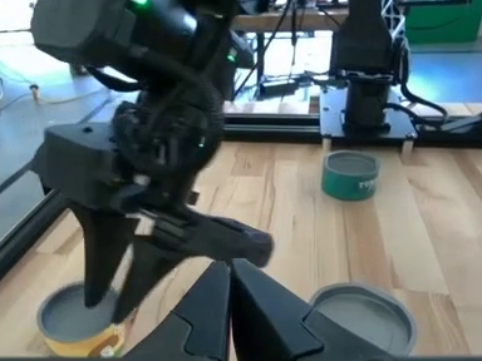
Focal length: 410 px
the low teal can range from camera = 478 millimetres
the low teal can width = 59 millimetres
